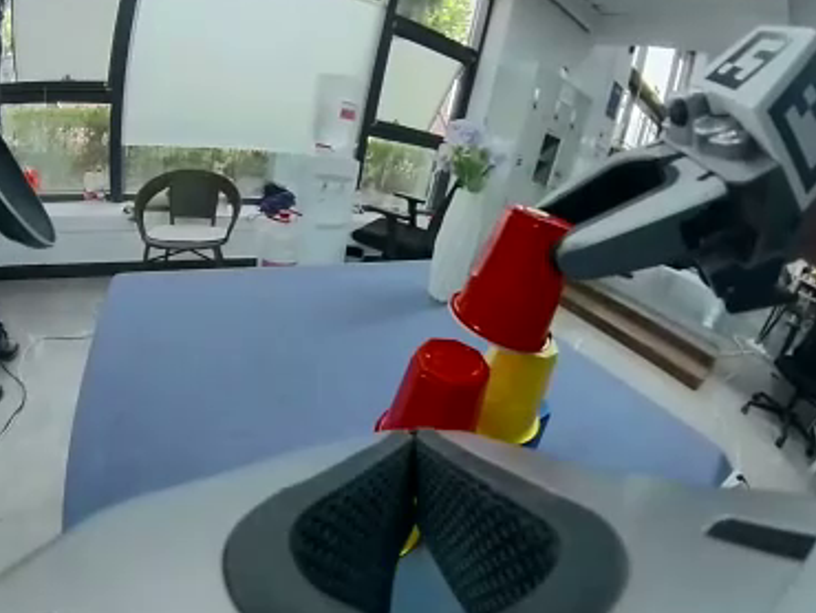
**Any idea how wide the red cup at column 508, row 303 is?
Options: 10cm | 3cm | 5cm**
5cm

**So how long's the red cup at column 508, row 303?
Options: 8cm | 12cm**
8cm

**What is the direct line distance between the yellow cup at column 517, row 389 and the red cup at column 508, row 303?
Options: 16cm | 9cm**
9cm

